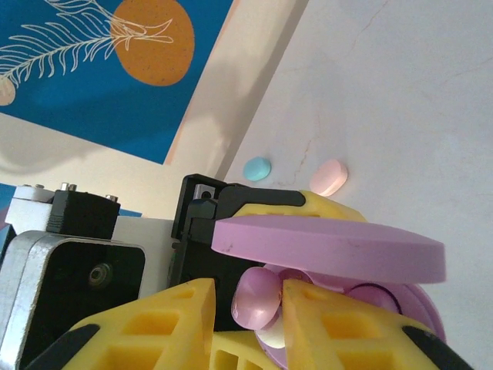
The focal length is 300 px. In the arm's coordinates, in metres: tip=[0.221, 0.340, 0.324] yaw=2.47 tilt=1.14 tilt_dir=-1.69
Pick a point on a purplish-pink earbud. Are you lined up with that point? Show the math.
Purplish-pink earbud: pixel (256, 299)
Going straight down, the gripper lands at: (249, 293)
Error right in the image ≈ 0.005 m
Error up in the image ≈ -0.002 m
Image right, in the arm's axes = (cos(yaw), sin(yaw)) = (cos(2.47), sin(2.47)) = (-0.783, 0.622)
Image up, in the arm's axes = (-sin(yaw), cos(yaw)) = (-0.622, -0.783)
Move = error right × image right + error up × image up = 0.005 × (-0.783, 0.622) + (-0.002) × (-0.622, -0.783) = (-0.003, 0.005) m
Goal = tip + move = (0.221, 0.340) + (-0.003, 0.005) = (0.218, 0.345) m
Distance to move = √((-0.003)² + 0.005²) = 0.006 m
Lined up (within 0.02 m)? 0.006 < 0.02, so yes
